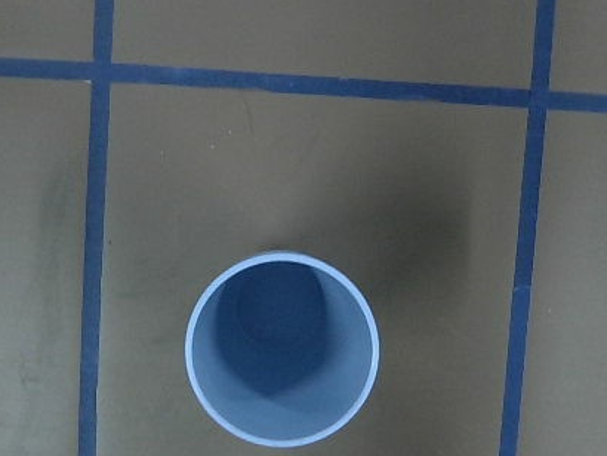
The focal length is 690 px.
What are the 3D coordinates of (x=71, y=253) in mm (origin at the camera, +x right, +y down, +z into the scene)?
(-126, 14, 371)

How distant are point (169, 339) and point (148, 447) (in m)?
0.063

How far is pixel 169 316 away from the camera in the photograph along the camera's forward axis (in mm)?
376

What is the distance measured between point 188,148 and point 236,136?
0.026 metres

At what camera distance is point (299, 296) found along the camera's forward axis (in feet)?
1.243

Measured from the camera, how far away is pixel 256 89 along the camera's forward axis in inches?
14.61

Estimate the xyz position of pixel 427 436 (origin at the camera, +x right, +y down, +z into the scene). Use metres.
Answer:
(0.070, 0.118, 0.387)

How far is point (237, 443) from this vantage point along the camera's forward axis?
383 millimetres

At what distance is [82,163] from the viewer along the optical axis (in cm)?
36.9

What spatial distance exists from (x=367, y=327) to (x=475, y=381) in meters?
0.133

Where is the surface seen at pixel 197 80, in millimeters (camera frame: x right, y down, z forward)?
(-57, -79, 369)

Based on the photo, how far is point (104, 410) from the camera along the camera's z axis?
37.7 cm

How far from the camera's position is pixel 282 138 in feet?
1.225

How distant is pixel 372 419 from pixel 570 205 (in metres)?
0.162

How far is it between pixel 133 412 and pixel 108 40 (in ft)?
0.665

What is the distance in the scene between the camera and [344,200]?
37.7 cm

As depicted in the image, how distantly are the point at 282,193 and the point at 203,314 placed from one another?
0.105 meters

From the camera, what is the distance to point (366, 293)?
0.381m
